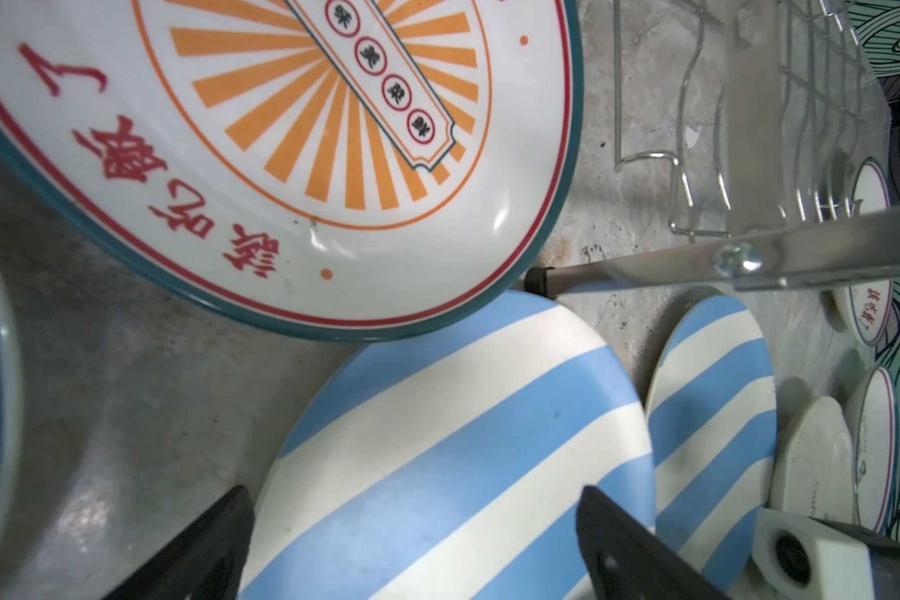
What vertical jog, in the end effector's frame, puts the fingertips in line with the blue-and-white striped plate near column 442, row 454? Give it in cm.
It's 2.1 centimetres down.
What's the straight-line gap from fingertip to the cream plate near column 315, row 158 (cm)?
The cream plate near column 315, row 158 is 10.5 centimetres away.
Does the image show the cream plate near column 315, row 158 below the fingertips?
No.
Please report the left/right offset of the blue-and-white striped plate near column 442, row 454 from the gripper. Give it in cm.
That's 1.2 centimetres to the right.
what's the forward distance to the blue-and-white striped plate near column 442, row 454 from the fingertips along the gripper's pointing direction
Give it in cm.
That'd be 3.3 centimetres.
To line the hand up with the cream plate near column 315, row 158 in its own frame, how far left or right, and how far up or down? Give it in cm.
It's 3.2 centimetres to the left and 7.8 centimetres up in the gripper's frame.
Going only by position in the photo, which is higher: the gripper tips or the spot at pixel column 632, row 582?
The gripper tips are higher in the photo.
